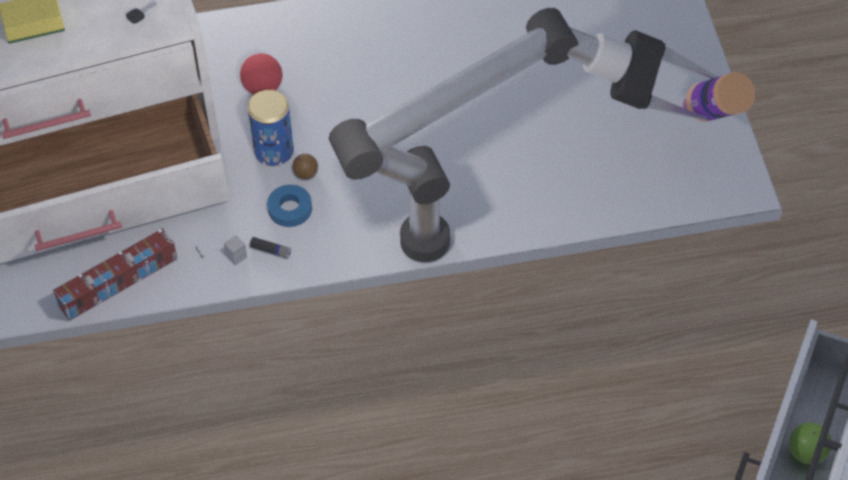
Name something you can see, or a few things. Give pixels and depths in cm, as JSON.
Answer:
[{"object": "ball", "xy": [305, 166], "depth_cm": 301.4}]

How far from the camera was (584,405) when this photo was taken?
3496mm

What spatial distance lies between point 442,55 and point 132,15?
56.8 cm

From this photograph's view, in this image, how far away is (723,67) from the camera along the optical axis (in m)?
3.17

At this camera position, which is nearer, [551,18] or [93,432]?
[551,18]

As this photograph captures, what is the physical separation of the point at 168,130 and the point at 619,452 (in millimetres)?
1026

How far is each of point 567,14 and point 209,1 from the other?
3.654 ft

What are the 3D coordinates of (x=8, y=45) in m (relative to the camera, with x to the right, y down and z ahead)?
(-0.635, -0.297, 2.869)

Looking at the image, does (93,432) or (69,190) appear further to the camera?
(93,432)

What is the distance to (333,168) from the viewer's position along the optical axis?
3060 mm

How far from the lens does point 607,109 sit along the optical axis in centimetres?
312.2

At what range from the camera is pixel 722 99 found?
289.0 centimetres

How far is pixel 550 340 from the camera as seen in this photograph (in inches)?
140.89

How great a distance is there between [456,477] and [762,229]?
820 mm

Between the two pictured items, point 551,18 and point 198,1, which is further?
point 198,1

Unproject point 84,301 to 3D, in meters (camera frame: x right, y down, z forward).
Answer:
(-0.522, 0.095, 2.884)

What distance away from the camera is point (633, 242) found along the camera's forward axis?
2997 mm

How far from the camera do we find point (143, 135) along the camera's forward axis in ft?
10.12
